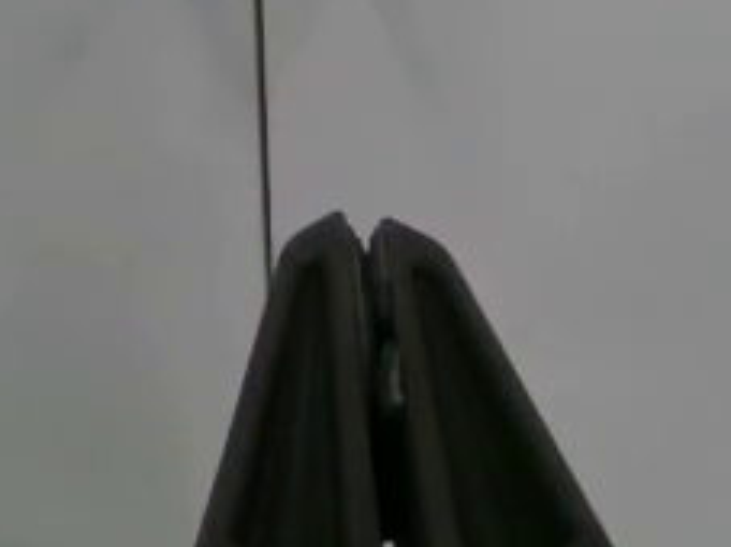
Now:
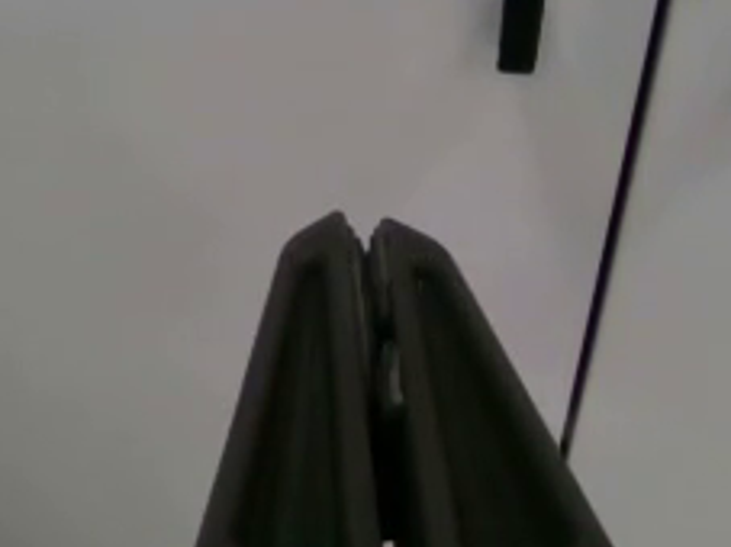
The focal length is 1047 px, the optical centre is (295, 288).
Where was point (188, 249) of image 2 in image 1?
out of view
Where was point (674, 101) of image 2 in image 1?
out of view
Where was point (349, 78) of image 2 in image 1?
out of view
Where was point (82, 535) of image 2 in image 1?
out of view
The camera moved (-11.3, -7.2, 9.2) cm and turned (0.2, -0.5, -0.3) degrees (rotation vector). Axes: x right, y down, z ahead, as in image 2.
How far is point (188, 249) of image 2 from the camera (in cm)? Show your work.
In image 1: out of view, so can't triangulate
Depth by eye ≈ 37.5 cm
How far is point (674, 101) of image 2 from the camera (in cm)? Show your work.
In image 1: out of view, so can't triangulate
Depth by eye ≈ 29.8 cm
